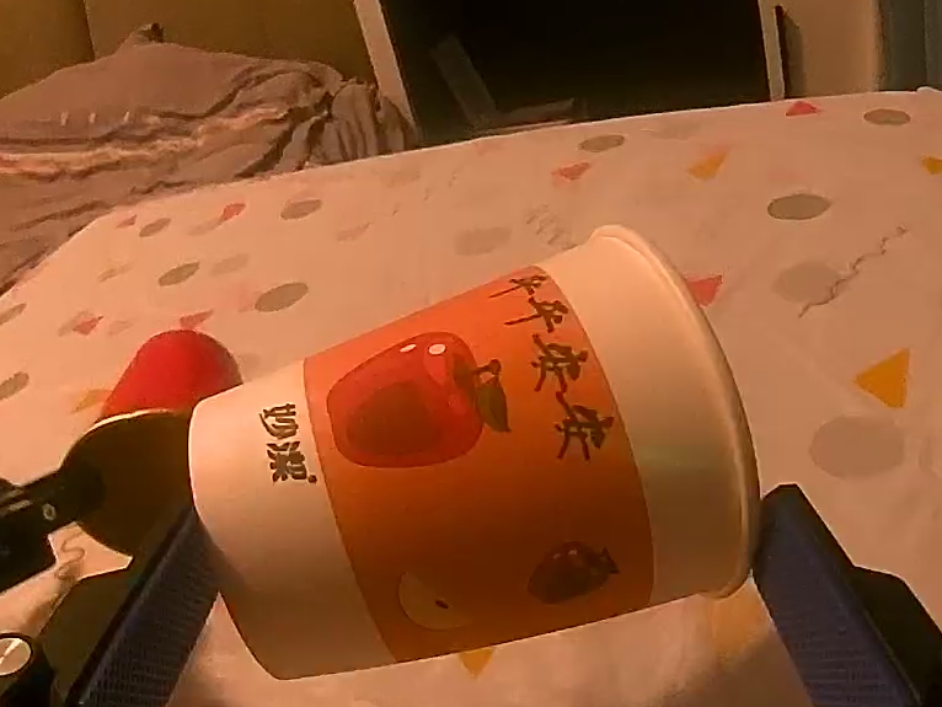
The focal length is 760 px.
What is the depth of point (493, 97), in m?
1.570
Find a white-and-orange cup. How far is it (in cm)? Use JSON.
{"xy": [480, 473], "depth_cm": 9.7}
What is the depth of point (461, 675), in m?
0.191
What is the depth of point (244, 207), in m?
0.564
